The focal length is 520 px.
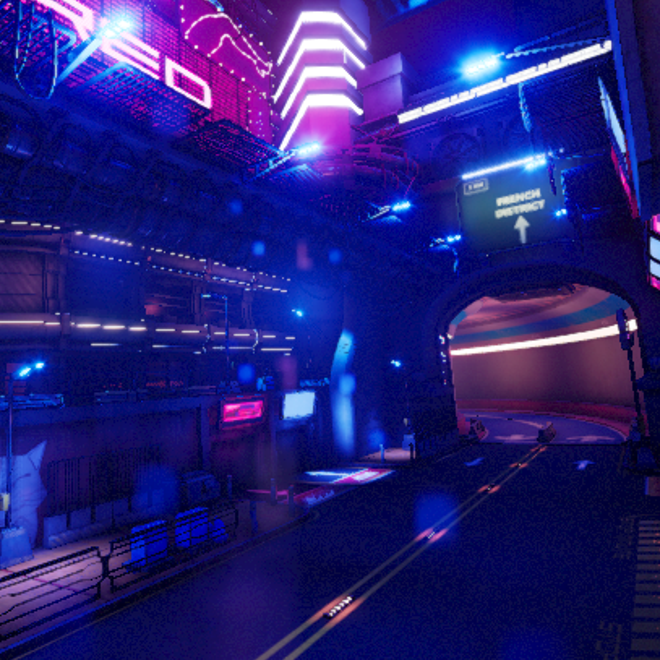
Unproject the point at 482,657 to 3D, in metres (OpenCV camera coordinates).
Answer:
(2.77, 6.02, 10.10)

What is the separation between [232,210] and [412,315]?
71.0ft

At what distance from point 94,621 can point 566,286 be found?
1461 inches

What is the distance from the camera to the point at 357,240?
27144 mm

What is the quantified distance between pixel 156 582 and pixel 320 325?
2762 centimetres

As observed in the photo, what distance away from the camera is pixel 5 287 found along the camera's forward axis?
77.1 feet

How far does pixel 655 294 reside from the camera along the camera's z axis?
30989mm

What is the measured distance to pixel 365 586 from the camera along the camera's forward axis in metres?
13.6

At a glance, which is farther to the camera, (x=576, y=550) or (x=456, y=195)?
(x=456, y=195)

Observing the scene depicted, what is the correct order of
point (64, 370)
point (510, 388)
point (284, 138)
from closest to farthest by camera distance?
point (64, 370)
point (284, 138)
point (510, 388)

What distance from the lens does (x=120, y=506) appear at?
65.2ft

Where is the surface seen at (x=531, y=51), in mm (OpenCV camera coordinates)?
(4884, -6876, 12771)

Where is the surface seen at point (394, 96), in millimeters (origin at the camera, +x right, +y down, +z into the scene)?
(5144, -19116, 41825)

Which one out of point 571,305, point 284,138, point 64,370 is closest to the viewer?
point 64,370

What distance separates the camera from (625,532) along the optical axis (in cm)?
1710

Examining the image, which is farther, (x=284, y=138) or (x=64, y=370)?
(x=284, y=138)

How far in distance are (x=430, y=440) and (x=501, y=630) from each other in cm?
2270

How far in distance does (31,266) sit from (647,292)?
33523mm

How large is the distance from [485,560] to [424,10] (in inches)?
1963

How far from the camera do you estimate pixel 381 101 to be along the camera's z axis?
139 feet

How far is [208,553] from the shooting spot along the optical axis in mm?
16095

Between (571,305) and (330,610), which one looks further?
(571,305)

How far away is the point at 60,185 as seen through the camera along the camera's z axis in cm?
1422
